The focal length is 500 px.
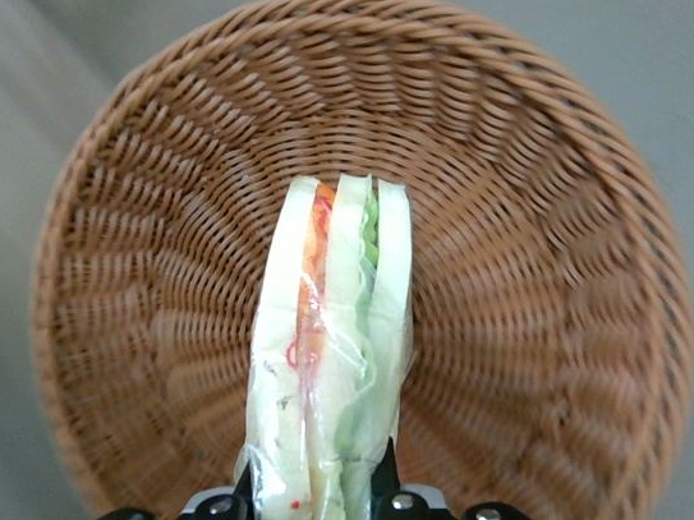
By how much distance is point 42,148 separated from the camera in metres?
0.30

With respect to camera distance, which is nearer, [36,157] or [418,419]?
[418,419]

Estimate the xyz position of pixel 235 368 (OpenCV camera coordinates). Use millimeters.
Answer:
(-61, 60, 270)

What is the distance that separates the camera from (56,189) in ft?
0.77

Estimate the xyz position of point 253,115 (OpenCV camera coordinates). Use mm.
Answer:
(-47, -73, 254)

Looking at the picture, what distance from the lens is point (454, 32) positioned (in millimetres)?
196

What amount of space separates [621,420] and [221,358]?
0.20 metres

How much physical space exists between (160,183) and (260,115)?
63mm

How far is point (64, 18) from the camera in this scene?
0.30m

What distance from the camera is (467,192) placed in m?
0.24

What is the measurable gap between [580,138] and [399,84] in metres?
0.08

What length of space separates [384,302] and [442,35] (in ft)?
0.36

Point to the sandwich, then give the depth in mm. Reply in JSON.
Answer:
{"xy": [327, 389], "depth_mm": 138}

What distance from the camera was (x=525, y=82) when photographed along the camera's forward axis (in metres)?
0.19

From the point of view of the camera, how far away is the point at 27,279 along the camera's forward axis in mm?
311

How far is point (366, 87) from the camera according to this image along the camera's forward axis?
0.24 metres

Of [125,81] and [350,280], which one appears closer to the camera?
[350,280]

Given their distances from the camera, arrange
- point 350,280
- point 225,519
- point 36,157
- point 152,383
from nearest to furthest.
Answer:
point 225,519 → point 350,280 → point 152,383 → point 36,157
